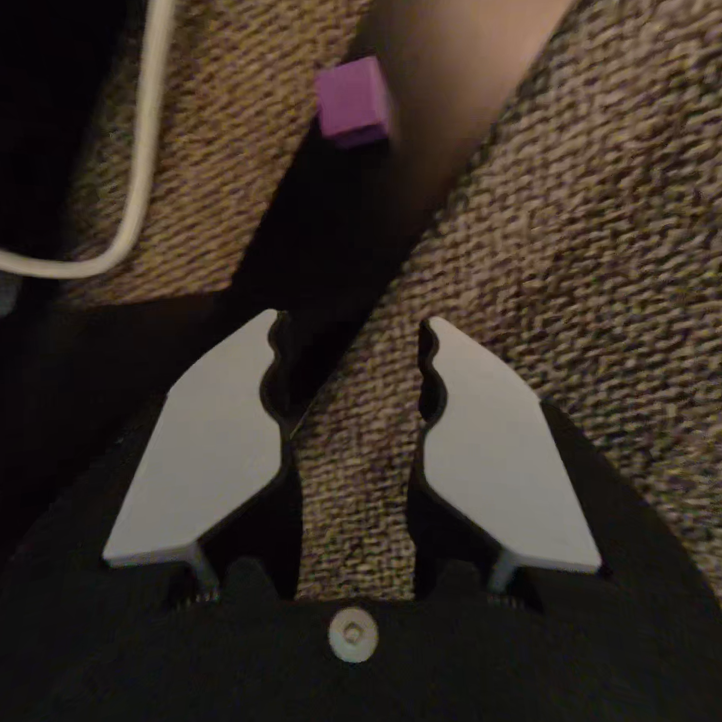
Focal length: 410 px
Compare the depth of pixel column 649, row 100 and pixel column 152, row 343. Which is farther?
Pixel column 649, row 100
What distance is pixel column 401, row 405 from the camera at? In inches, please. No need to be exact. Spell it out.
Ten inches
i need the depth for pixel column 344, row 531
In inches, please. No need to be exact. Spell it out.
Eleven inches
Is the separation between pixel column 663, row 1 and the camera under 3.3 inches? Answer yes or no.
No
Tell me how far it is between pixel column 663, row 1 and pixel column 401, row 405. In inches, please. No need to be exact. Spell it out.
Nine inches
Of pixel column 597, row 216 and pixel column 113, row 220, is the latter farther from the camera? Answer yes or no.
Yes
